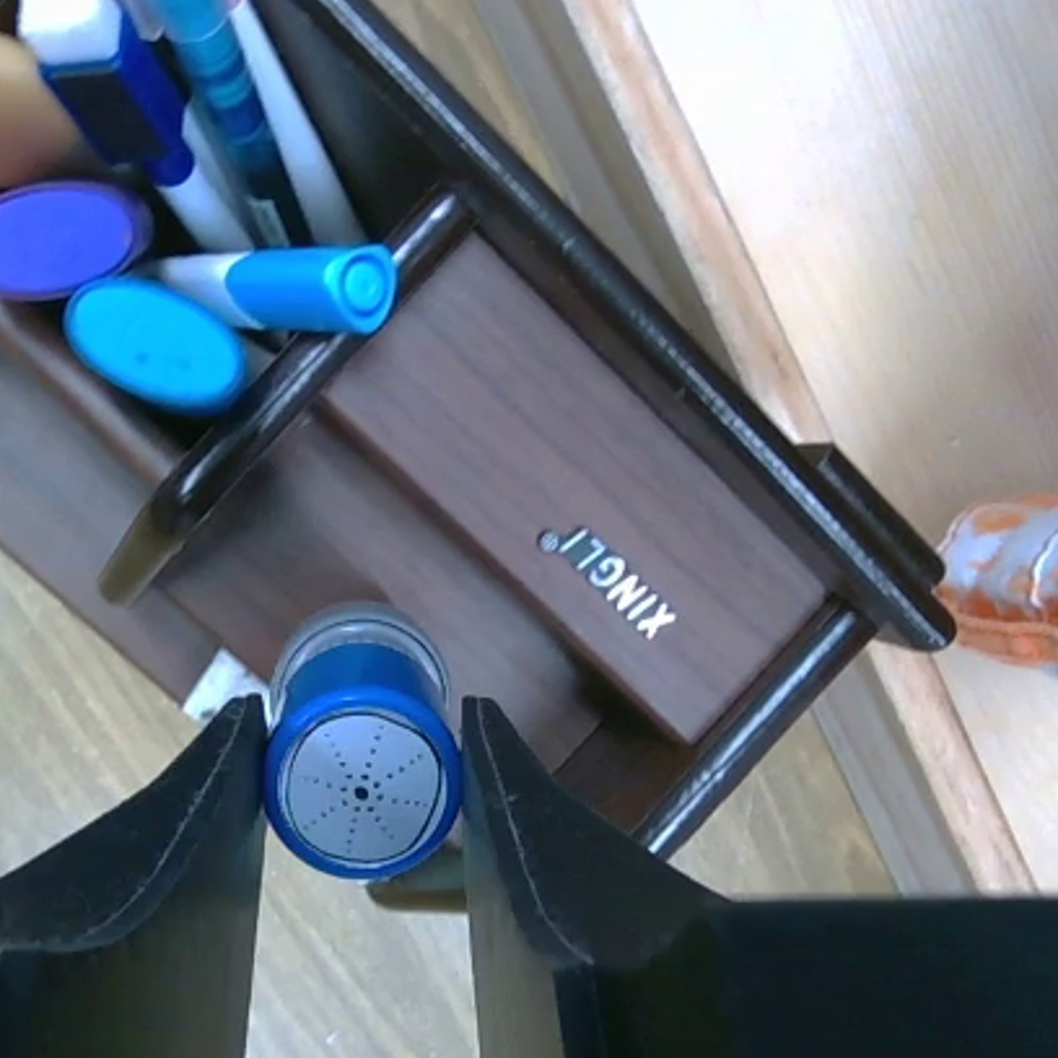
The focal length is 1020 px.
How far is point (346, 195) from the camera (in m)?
0.189
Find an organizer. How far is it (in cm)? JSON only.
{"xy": [522, 465], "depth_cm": 17.7}
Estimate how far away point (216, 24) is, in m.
0.149
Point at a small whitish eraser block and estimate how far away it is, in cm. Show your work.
Location: (68, 9)
Edge pixels: (18, 20), (119, 13)
Span in pixels = sqrt((119 - 18)^2 + (20 - 13)^2) = 101 px
Physical span ≈ 1.4 cm
Depth = focal length * physical span / span in pixels = 1020 * 1.4 / 101 = 14.1 cm
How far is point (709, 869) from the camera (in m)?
0.330
